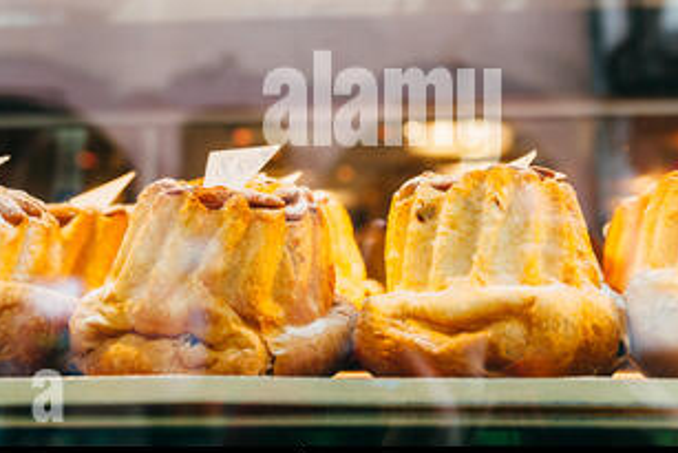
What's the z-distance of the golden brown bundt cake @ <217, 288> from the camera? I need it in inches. 32.1 inches
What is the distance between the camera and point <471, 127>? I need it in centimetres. 101.5 centimetres
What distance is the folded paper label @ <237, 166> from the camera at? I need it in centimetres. 88.2 centimetres
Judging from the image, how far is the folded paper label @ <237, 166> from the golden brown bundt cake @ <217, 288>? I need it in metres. 0.098 metres
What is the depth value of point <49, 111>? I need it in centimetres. 117.3 centimetres
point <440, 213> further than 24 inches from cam Yes
